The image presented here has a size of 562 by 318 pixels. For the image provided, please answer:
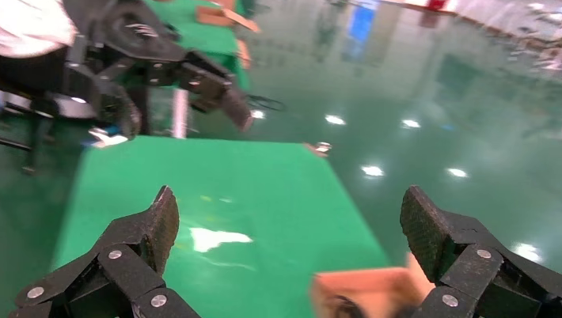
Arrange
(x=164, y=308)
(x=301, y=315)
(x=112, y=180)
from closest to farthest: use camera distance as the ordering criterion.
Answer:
(x=164, y=308), (x=301, y=315), (x=112, y=180)

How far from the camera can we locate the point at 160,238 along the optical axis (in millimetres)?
117

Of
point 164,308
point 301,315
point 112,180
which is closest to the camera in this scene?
point 164,308

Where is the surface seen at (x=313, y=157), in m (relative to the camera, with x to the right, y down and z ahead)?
(0.088, -0.002, 0.947)

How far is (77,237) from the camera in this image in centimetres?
57.1

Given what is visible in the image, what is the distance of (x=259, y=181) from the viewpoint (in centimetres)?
80.7

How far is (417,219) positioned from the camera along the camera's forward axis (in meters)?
0.133

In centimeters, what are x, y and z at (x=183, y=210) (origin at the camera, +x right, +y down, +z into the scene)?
(-19.5, 10.4, 67.7)

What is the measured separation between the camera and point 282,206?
0.753 m

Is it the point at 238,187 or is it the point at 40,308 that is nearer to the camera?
the point at 40,308

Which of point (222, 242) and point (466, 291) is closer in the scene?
point (466, 291)

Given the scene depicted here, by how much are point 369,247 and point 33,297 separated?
2.249 feet

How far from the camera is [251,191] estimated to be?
77.1 cm

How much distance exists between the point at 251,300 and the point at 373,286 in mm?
217

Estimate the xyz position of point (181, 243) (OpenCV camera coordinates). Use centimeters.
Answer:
(-17.9, 15.2, 60.9)

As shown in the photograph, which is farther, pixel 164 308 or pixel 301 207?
pixel 301 207

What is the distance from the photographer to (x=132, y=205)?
661 millimetres

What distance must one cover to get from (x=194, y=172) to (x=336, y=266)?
1.238 ft

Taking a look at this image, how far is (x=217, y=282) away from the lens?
21.98 inches

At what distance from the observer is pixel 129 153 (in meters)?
0.795

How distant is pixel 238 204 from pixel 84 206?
0.297 m

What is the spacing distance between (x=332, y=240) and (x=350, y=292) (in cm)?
12.9

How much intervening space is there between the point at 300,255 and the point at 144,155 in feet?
1.418
